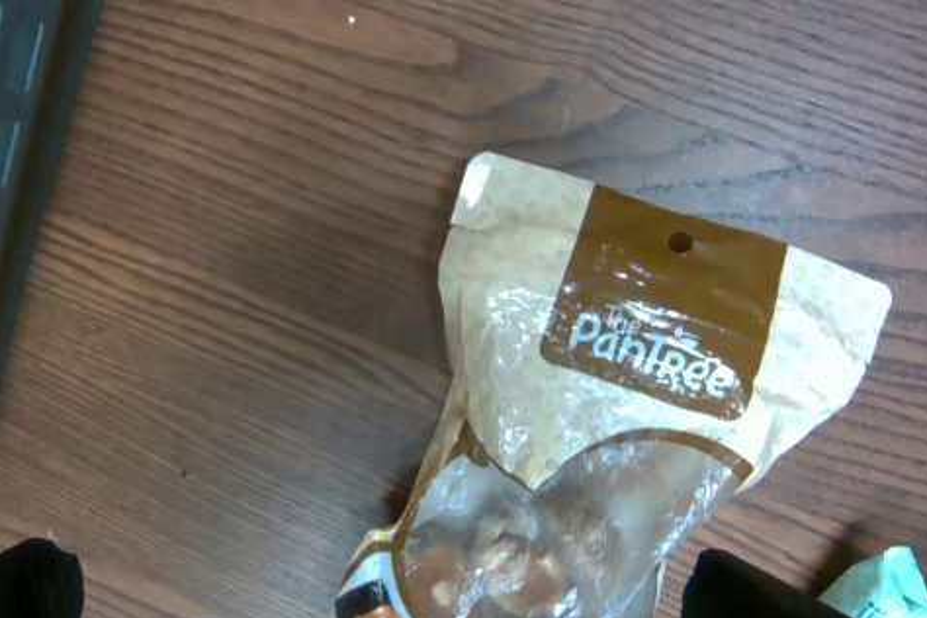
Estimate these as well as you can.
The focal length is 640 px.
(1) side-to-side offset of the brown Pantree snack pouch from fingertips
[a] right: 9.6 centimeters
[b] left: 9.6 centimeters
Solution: [a] right: 9.6 centimeters
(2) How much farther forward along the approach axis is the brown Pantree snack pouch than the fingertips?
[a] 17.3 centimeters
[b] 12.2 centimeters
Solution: [b] 12.2 centimeters
